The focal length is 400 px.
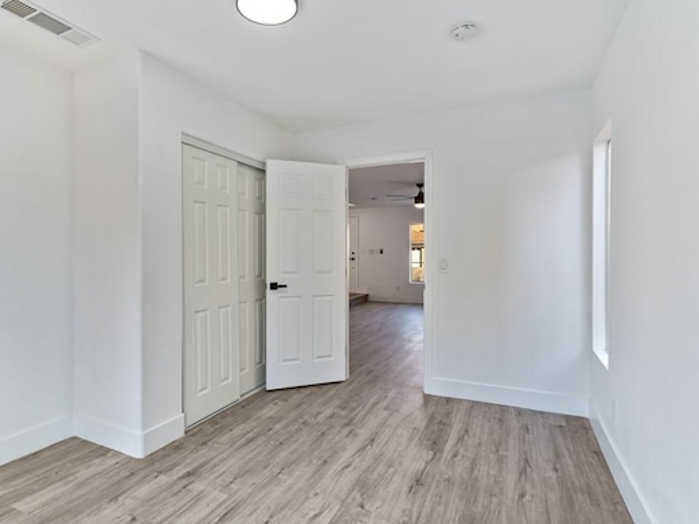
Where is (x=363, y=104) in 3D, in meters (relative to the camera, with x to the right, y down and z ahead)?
(0.11, -1.32, 3.31)

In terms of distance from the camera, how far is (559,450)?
259cm

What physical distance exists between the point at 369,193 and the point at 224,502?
6722 millimetres

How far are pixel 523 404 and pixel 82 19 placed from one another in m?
3.94

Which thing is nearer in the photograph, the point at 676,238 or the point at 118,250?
the point at 676,238

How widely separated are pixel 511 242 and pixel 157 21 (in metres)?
2.90

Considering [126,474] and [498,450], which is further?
[498,450]

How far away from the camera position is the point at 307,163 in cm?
374

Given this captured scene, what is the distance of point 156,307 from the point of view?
244 centimetres

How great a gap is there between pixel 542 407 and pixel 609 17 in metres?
2.65

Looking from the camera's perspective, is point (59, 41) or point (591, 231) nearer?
point (59, 41)

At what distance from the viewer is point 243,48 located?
235 cm

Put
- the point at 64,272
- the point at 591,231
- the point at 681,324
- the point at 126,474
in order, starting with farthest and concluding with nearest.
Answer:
the point at 591,231, the point at 64,272, the point at 126,474, the point at 681,324

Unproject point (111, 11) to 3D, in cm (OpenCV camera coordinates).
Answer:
(-124, -130, 194)

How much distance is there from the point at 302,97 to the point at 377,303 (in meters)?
7.25

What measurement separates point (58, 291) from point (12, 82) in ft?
4.32

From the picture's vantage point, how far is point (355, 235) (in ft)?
34.4

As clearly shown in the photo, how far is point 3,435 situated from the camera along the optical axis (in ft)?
7.20

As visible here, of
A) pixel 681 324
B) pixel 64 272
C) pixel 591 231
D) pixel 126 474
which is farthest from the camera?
pixel 591 231

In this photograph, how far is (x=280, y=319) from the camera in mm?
3592

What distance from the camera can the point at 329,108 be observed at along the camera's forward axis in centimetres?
338

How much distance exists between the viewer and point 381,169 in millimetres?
5939

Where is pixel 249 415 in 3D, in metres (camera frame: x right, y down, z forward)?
(-0.79, 1.19, 3.02)
